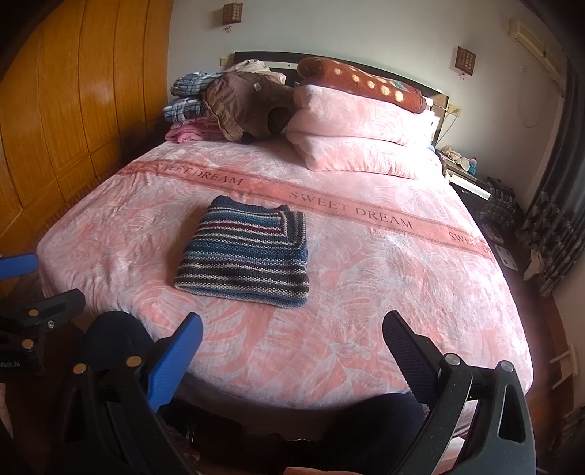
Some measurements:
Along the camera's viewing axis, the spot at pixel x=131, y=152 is 66.9 in out.
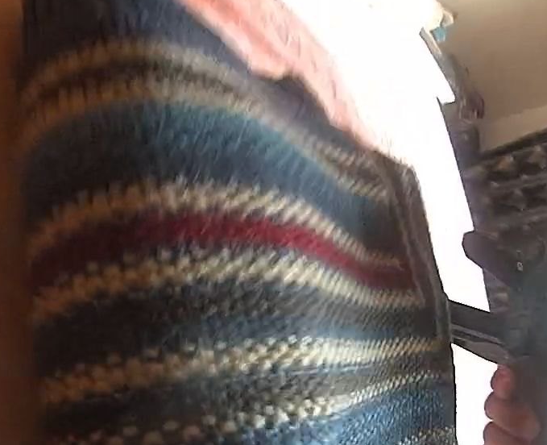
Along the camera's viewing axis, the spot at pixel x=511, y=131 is 109.3 in out.
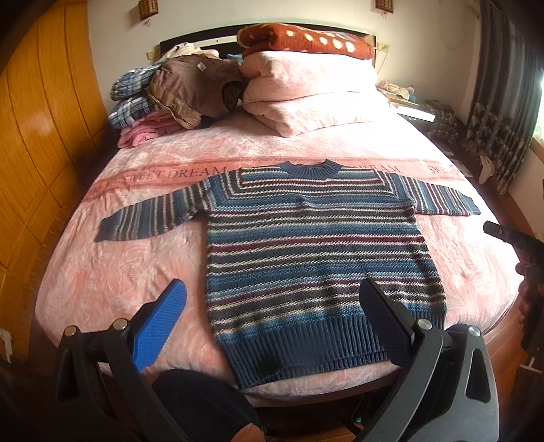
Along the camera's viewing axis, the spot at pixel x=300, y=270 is 16.0 in out.
